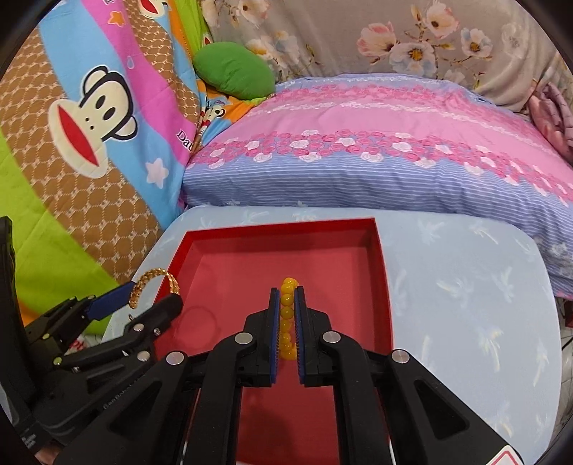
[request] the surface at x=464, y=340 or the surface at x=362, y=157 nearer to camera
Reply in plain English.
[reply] Should be the surface at x=464, y=340.
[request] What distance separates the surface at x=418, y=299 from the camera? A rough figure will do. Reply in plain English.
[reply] The surface at x=418, y=299 sits about 199 millimetres away.
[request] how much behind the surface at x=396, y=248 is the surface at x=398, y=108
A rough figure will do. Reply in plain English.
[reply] Estimated 227 millimetres.
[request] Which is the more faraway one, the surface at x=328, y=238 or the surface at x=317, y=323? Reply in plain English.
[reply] The surface at x=328, y=238, by depth.
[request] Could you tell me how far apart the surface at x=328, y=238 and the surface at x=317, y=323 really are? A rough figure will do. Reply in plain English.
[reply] approx 178 millimetres
